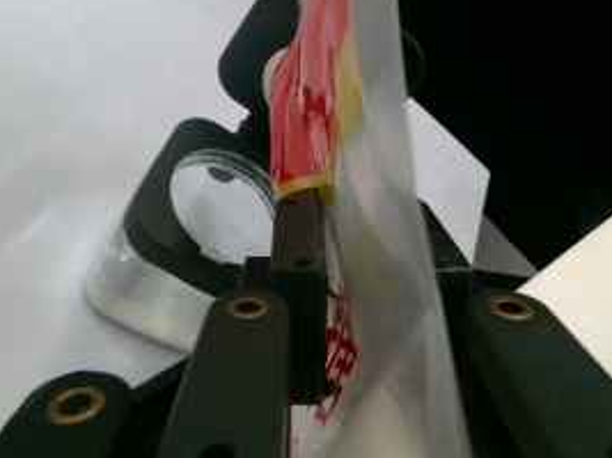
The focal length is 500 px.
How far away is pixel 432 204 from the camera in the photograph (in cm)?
44.4

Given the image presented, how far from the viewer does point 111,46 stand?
0.321 m

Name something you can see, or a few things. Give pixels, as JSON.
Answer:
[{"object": "clear round cup", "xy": [191, 214]}]

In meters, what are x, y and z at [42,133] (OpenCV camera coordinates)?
(-0.143, -0.052, 0.266)

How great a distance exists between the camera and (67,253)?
0.244 metres

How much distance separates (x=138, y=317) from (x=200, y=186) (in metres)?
0.098

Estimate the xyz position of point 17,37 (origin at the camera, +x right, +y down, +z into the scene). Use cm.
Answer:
(-16.8, -11.2, 28.4)

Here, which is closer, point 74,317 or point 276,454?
point 276,454

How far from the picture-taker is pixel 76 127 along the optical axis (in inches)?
11.03

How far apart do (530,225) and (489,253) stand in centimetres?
27.4

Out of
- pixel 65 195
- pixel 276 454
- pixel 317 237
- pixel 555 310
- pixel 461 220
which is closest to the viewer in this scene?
pixel 276 454

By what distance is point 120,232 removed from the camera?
0.265 m

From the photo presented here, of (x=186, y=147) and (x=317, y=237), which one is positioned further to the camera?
(x=186, y=147)

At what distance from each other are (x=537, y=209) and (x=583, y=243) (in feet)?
4.184

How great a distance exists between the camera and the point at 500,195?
129.4 cm

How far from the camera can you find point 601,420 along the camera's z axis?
56 millimetres

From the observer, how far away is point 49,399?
6.0cm

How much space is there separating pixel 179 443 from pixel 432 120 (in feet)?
1.641
